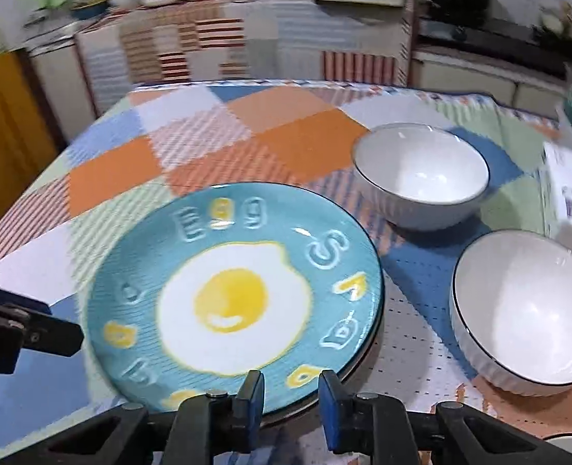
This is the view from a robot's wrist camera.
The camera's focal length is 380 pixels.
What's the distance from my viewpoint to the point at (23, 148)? The camera is 61.0 centimetres from the point at (23, 148).
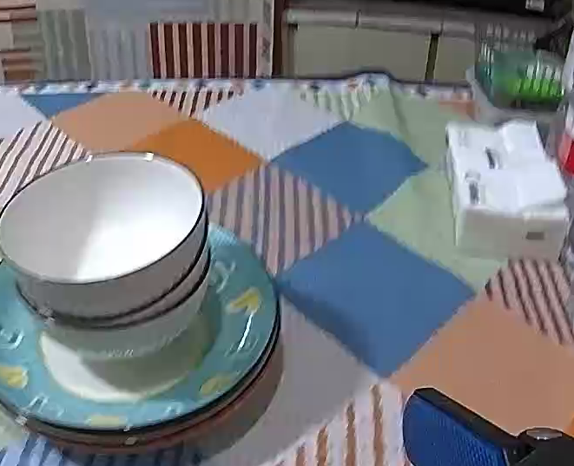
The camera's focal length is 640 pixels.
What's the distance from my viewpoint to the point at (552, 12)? The camera is 143.4 centimetres from the point at (552, 12).
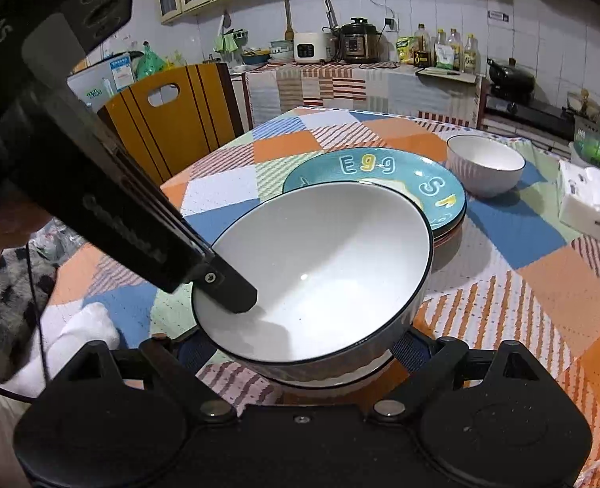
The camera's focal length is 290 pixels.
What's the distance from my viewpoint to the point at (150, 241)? The camera is 8.3 centimetres from the point at (150, 241).
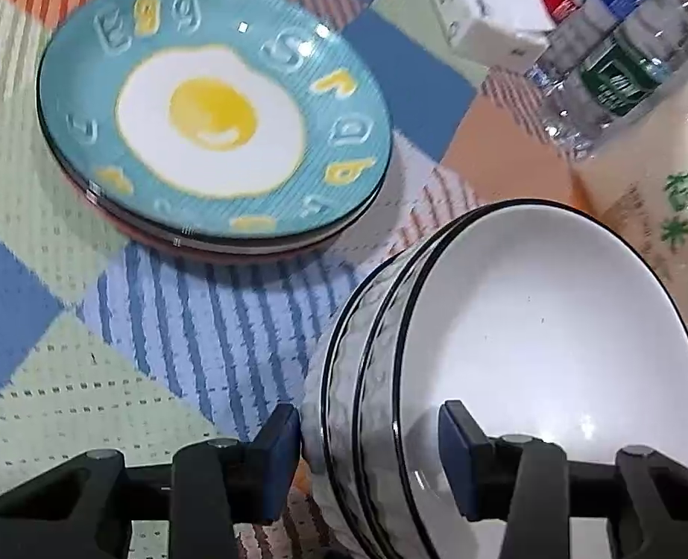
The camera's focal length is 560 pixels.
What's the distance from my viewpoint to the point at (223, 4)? The camera is 32.2 centimetres from the point at (223, 4).
